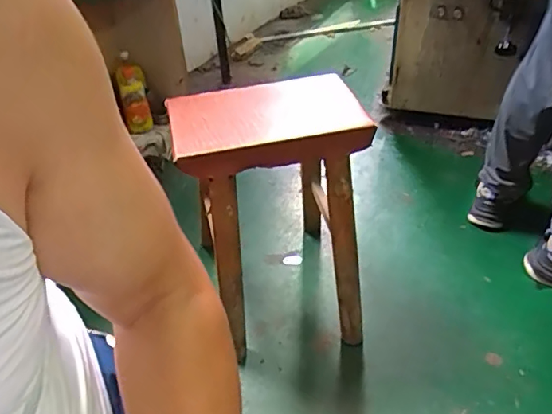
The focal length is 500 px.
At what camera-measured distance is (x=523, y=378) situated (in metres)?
1.063

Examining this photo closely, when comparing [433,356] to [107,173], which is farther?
[433,356]

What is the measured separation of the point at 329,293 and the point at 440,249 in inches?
13.25

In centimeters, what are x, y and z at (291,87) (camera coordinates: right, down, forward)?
(3.3, -25.7, 107.8)

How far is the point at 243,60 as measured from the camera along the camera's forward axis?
242.5 cm

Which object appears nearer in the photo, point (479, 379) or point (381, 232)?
point (479, 379)

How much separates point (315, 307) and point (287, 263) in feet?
0.503

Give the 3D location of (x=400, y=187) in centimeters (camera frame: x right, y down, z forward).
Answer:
(39.3, -6.2, 158.2)

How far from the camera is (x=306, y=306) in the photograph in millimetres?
1268

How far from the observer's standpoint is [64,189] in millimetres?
256

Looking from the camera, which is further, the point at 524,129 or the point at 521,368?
the point at 524,129

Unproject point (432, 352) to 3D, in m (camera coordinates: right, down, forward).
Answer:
(0.347, 0.321, 1.106)

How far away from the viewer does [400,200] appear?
1534mm

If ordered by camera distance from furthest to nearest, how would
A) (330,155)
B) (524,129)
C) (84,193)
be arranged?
(524,129) → (330,155) → (84,193)

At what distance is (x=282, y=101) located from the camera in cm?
108.2

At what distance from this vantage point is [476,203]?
4.705 feet

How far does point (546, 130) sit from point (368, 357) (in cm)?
68.8

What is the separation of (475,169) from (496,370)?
0.729 meters

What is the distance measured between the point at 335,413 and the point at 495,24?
54.63 inches

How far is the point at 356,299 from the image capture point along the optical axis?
3.817 ft

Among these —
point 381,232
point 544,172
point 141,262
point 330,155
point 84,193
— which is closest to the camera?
point 84,193

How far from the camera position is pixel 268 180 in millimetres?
1699

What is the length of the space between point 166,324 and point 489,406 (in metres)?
0.897
